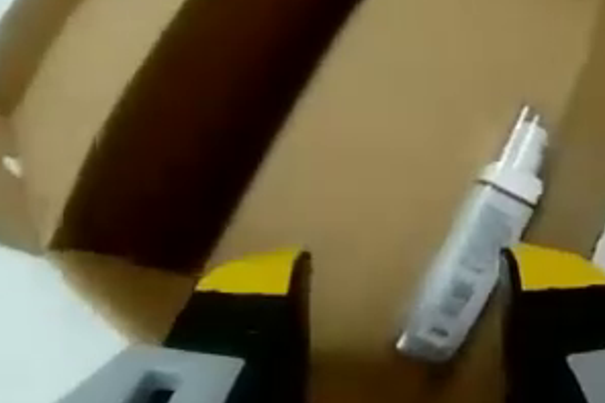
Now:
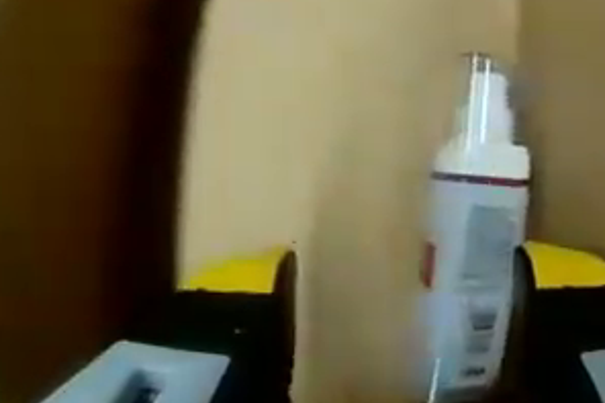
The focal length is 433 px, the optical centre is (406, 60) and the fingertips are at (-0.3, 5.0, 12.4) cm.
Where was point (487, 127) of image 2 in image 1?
[521, 160]
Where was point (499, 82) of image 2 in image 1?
[540, 133]
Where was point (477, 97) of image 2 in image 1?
[521, 136]
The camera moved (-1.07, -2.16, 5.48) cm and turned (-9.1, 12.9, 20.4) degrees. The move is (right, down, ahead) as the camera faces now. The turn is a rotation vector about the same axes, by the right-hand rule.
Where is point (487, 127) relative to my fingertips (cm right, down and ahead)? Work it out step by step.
Same point in image 1: (521, 160)
Lens distortion: small
With the camera's turn undone = (521, 160) rotated by (9.1, -12.9, -20.4) degrees = (436, 61)
Shift in y = 61 - 127 = -66 px
Pixels from centre = 61 - 60 = 1 px
Depth = (focal length · move down - pixels from centre · move ahead) / shift = (433 · (-2.16) - 1 · 5.48) / (-66) = (-935.28 - 5.48) / (-66) = -940.76 / (-66) = 14.3 cm
Right of the camera = (x - centre x) · depth / focal length = (487 - 406) · 14.3 / 433 = 2.7 cm
Down from the camera = (y - centre y) · depth / focal length = (127 - 60) · 14.3 / 433 = 2.2 cm
From the fingertips = (right, down, depth) - fingertips = (2.7, 2.2, 14.3) - (-0.3, 5.0, 12.4) = (3.0, -2.8, 1.9) cm
Between the fingers? no
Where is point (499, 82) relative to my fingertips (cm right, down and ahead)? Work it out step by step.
Same point in image 1: (540, 133)
Lens distortion: too large to triangulate
Estimated depth ≈ 14.3 cm
Right of the camera = (x - centre x) · depth / focal length = (499 - 406) · 14.3 / 433 = 3.1 cm
Down from the camera = (y - centre y) · depth / focal length = (82 - 60) · 14.3 / 433 = 0.7 cm
From the fingertips = (right, down, depth) - fingertips = (3.1, 0.7, 14.3) - (-0.3, 5.0, 12.4) = (3.4, -4.3, 1.9) cm
Between the fingers? no
